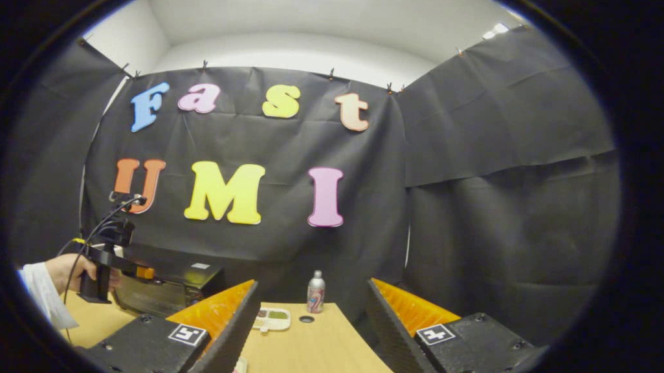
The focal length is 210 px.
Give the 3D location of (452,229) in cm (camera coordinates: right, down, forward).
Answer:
(51.2, 19.2, 75.5)

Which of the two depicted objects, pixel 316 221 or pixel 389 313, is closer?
pixel 389 313

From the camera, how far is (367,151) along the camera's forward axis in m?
1.057

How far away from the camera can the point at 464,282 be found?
0.619 m

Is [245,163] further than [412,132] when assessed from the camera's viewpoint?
No

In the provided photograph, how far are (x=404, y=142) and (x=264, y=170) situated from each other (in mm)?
799

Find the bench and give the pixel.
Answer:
[315, 366]

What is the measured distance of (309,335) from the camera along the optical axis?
1.556 feet

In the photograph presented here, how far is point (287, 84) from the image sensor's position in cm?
103.7

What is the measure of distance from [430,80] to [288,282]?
1.417m

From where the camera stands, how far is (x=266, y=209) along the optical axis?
2.854ft

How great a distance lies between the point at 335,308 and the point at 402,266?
0.464 meters

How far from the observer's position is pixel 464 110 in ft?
2.456

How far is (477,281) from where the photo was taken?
1.859ft

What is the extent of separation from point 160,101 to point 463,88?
61.81 inches

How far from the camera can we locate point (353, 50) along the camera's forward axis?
1455 millimetres

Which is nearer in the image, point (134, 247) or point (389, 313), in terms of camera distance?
point (389, 313)

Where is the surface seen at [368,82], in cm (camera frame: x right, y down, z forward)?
(26.9, -81.9, 126.8)
